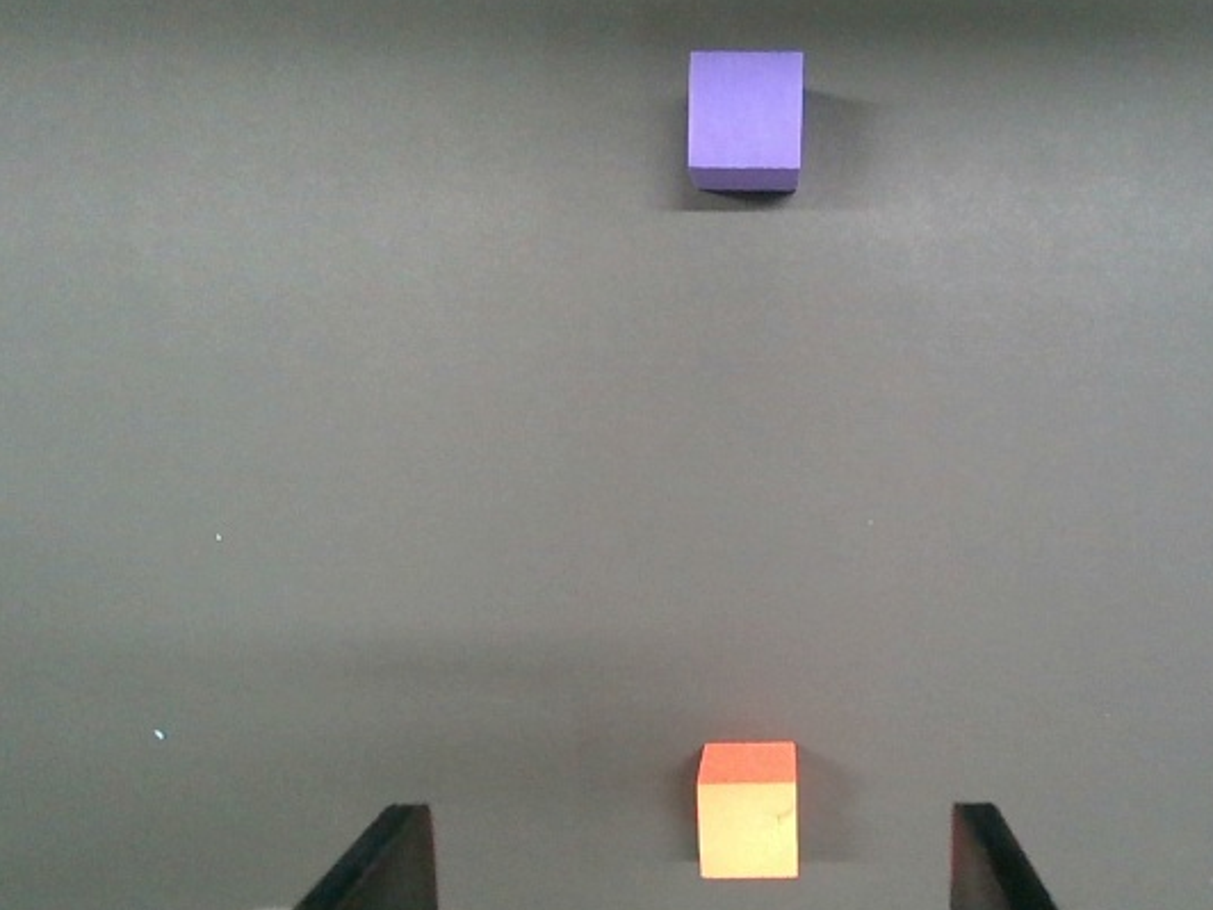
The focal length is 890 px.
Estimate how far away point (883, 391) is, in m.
0.549
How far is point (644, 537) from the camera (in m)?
0.570
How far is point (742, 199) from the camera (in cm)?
53.5
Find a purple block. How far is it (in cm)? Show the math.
Location: (744, 96)
Edge pixels: (689, 120), (801, 120)
Size in the image = 801 - 689 = 112 px
True size ~ 6.1 cm
Depth = focal length * true size / size in the image = 890 * 6.1 / 112 = 48.5 cm
